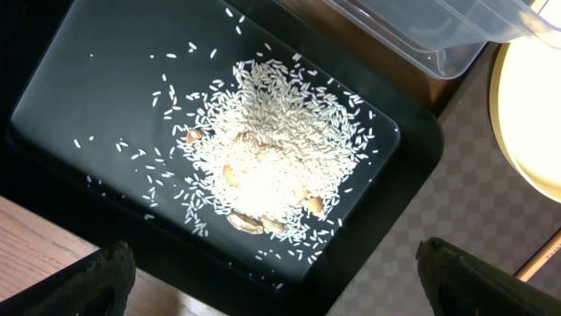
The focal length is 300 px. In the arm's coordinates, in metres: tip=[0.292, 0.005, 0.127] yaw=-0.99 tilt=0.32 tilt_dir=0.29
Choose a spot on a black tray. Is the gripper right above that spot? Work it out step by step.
Black tray: pixel (188, 260)
Spot straight below the gripper: (256, 168)
Error right in the picture ≈ -0.050 m
Error up in the picture ≈ -0.067 m
Picture right, in the arm's axes = (cos(yaw), sin(yaw)) = (cos(-0.99), sin(-0.99)) = (0.549, -0.836)
Picture up, in the arm's axes = (-sin(yaw), cos(yaw)) = (0.836, 0.549)
Move = error right × picture right + error up × picture up = -0.050 × (0.549, -0.836) + (-0.067) × (0.836, 0.549) = (-0.083, 0.005) m
Goal = tip + move = (0.292, 0.005) + (-0.083, 0.005) = (0.209, 0.010) m
Distance to move = √((-0.083)² + 0.005²) = 0.083 m
Lined up (within 0.02 m)? 0.083 ≥ 0.02, so no
